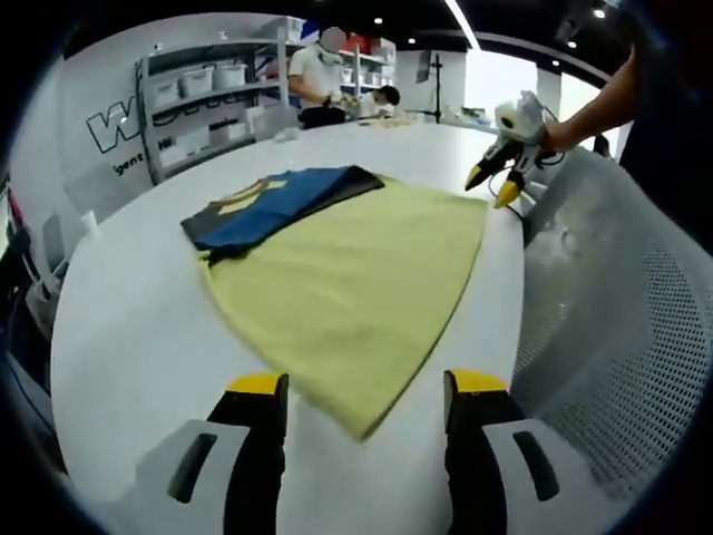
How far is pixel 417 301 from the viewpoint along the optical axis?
7.62 inches

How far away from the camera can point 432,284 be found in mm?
208

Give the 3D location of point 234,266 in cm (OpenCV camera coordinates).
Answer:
(-13.8, 0.0, 23.4)

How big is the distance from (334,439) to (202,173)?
0.868 m

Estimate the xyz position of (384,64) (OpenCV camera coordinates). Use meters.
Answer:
(0.476, -3.954, 3.340)

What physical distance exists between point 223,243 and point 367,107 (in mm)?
2196

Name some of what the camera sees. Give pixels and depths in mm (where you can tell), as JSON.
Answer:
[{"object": "garment", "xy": [279, 201], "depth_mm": 333}, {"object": "round white table", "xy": [134, 324]}, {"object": "yellow-green template cloth", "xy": [357, 268], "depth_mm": 228}]

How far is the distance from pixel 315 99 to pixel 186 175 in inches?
40.95

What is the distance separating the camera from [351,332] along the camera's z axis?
0.561 feet

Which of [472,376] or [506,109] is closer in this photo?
[472,376]

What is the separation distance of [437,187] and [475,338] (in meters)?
0.313

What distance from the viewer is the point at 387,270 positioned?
0.225 meters

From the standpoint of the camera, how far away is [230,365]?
0.146m

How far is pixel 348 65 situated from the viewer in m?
3.053

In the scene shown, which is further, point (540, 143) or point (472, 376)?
point (540, 143)

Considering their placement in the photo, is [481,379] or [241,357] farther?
[241,357]

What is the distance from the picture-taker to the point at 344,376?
0.144 m

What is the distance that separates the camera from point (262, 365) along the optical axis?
148mm
